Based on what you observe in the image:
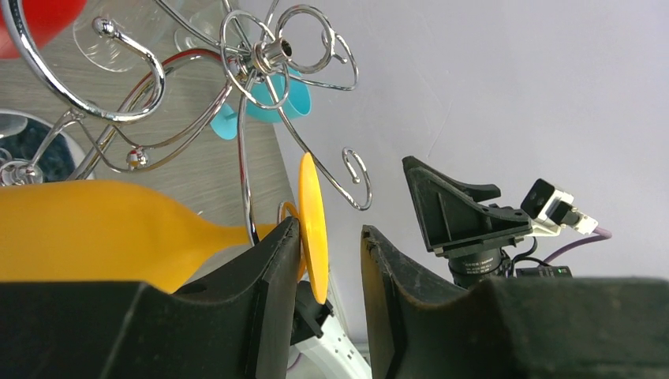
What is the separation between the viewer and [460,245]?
1.113 feet

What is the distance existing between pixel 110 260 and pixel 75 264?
0.037ft

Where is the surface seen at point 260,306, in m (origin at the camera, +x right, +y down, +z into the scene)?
(-0.016, 0.025, 0.074)

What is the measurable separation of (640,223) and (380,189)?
46.7 cm

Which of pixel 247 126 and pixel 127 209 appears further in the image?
pixel 247 126

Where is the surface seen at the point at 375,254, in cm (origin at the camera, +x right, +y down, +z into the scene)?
(1.3, 2.0, 10.5)

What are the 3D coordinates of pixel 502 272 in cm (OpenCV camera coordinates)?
(18.0, 8.8, 36.3)

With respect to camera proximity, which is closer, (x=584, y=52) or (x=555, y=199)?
(x=555, y=199)

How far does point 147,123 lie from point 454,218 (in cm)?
43.7

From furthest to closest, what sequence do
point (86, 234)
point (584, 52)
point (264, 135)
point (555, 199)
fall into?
1. point (264, 135)
2. point (584, 52)
3. point (555, 199)
4. point (86, 234)

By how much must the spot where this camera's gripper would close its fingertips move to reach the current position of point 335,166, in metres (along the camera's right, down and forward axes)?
(0.006, -0.072, 0.635)

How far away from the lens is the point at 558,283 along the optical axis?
0.035 metres

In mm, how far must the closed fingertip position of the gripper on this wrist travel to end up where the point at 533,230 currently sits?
295

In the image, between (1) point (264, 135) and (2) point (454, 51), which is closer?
(2) point (454, 51)

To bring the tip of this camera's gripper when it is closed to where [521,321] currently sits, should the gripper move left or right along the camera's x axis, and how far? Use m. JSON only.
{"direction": "right", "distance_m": 0.021}

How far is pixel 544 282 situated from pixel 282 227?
11.0 cm

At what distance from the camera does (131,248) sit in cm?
14.1

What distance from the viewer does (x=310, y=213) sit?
0.151 m

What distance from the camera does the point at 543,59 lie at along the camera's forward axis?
23.31 inches

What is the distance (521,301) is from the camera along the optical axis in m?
0.033

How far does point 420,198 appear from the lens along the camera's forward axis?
0.344 meters

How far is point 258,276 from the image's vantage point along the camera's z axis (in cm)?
8.6

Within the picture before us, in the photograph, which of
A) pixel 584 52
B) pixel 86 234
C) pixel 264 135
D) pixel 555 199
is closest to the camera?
pixel 86 234

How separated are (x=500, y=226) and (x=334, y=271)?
56.8 cm

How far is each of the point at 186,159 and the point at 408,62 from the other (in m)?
0.457

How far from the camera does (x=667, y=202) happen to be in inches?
22.24

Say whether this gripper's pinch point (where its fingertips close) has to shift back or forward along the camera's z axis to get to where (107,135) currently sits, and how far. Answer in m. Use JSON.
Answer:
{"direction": "forward", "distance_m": 0.115}
